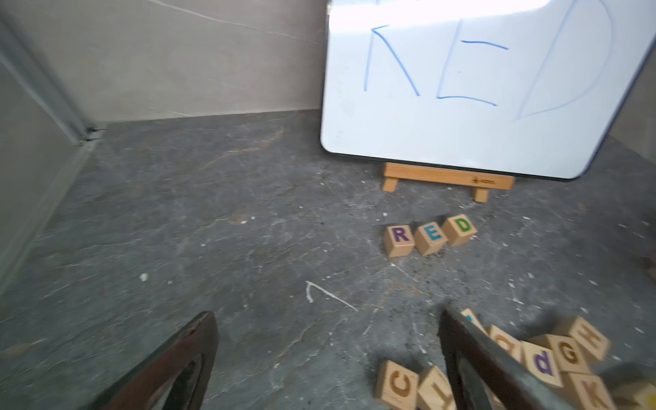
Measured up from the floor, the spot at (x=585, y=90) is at 16 centimetres.
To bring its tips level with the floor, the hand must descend 18 centimetres.
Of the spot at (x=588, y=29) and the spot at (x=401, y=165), the spot at (x=588, y=29) is higher.
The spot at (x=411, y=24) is 20 centimetres above the floor.
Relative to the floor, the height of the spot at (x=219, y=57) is 9 centimetres.
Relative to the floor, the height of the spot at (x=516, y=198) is 0 centimetres.
